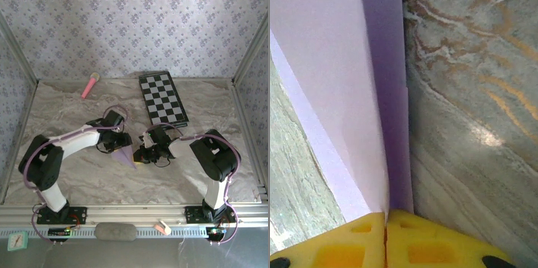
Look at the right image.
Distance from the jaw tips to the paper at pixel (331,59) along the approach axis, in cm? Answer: The remaining forward travel before the fingers are even with the paper at pixel (331,59) is 3.0 cm.
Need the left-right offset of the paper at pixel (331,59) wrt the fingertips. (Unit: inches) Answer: Measured sideways from the fingers, the position of the paper at pixel (331,59) is 0.7 in to the left.
